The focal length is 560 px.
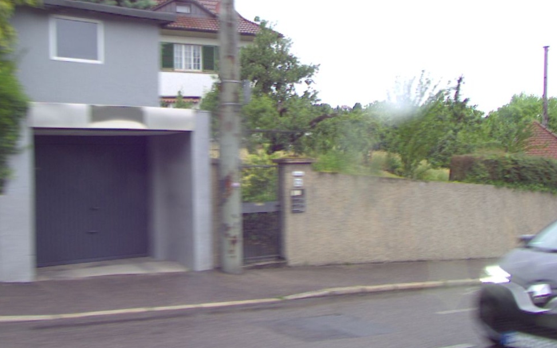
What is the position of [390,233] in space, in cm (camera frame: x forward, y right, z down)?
(1298, 242, 128)

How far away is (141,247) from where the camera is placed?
10.5 meters

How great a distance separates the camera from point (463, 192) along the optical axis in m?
14.7

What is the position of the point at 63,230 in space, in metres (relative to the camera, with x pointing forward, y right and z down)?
(9.55, -3.82, 0.97)

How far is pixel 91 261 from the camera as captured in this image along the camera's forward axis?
9.46 m

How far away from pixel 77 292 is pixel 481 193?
11.0 metres

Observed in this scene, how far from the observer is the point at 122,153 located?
10.3 m

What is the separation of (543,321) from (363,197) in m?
6.66

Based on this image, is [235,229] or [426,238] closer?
[235,229]

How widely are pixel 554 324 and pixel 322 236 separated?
6166 mm

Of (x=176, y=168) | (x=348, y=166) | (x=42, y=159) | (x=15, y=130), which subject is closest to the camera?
(x=15, y=130)

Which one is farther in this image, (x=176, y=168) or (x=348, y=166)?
(x=348, y=166)

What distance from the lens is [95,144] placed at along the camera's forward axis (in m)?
9.91

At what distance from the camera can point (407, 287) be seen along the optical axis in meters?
9.98

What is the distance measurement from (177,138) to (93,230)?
2225 millimetres

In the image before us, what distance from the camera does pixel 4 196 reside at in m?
7.65

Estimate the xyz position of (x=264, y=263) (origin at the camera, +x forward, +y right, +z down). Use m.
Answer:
(10.59, -0.29, 1.62)

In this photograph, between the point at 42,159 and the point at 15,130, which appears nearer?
the point at 15,130

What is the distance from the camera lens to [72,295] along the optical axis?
715 cm

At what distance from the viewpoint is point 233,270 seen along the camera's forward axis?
969cm

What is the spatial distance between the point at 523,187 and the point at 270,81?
55.1 feet

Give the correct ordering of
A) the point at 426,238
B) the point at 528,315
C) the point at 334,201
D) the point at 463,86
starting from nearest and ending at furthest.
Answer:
the point at 528,315
the point at 334,201
the point at 426,238
the point at 463,86

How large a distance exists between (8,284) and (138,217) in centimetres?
332
